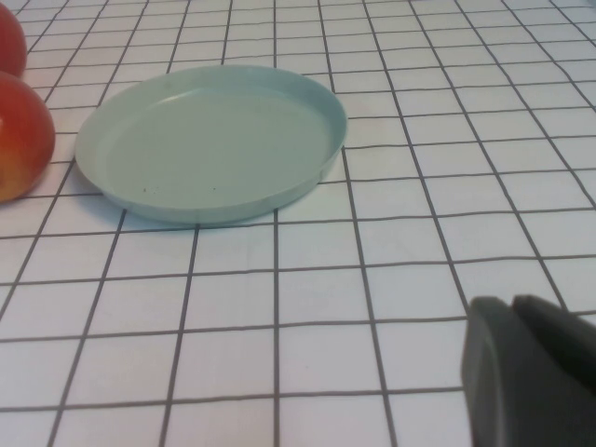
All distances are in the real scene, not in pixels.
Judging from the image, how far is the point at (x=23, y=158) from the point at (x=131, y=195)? My estimate is 6.8 cm.
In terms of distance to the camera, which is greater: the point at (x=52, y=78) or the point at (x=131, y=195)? Looks like the point at (x=52, y=78).
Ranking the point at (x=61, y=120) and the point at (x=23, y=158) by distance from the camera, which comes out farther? The point at (x=61, y=120) is the more distant one.
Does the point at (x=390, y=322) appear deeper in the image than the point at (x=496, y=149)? No.
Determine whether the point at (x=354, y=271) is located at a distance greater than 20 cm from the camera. Yes.
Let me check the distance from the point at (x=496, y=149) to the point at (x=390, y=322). It's about 18.8 cm.
